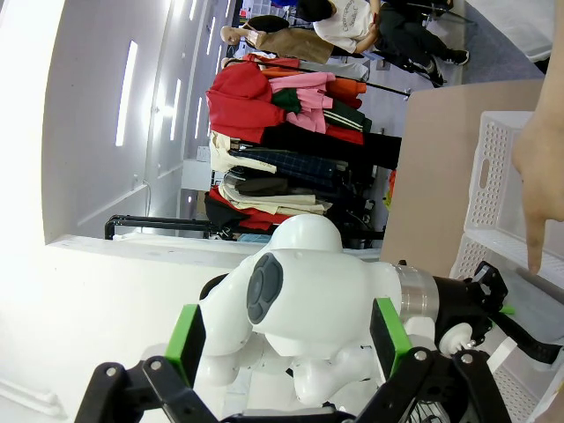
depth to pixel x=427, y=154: 73.6 centimeters
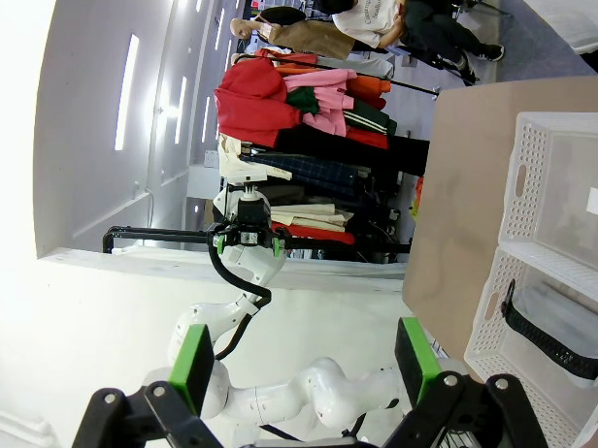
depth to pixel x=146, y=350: 179.5 centimeters
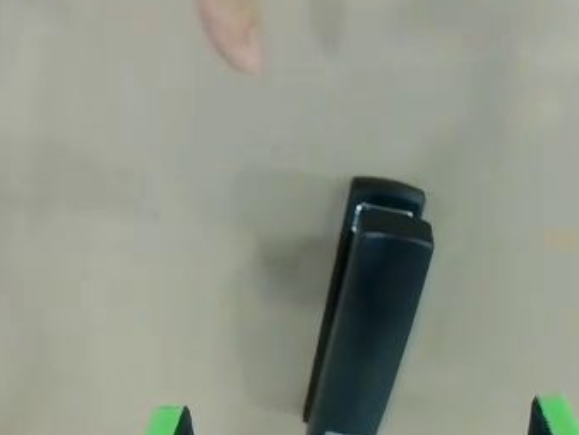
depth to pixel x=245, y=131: 26.3 centimeters
